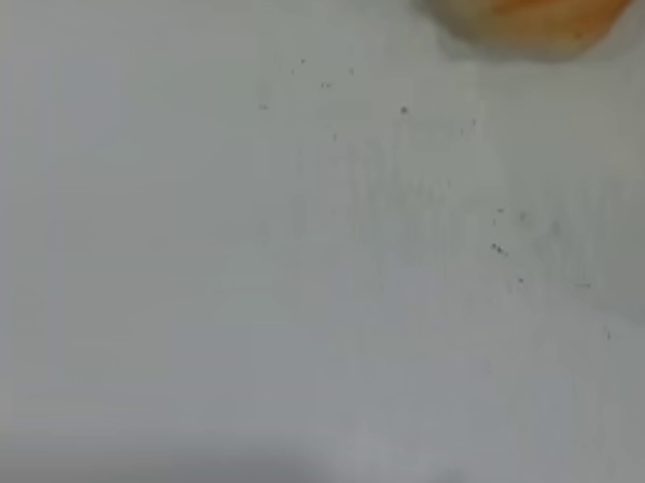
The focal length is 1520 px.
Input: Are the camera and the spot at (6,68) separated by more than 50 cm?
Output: No
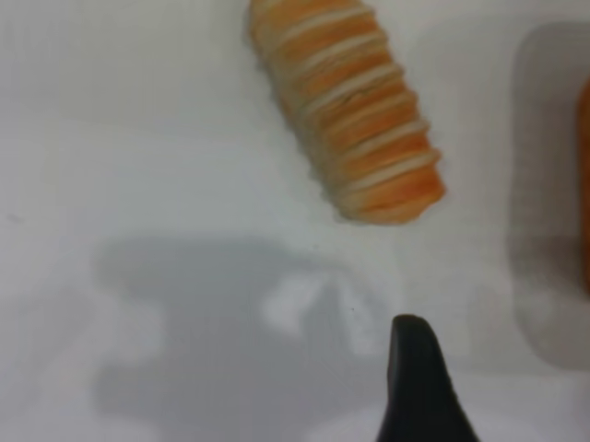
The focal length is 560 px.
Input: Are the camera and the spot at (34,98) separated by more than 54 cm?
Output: No
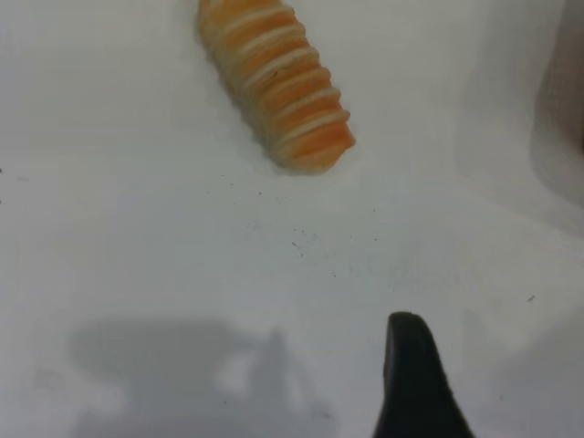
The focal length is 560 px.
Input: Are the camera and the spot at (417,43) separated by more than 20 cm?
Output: Yes
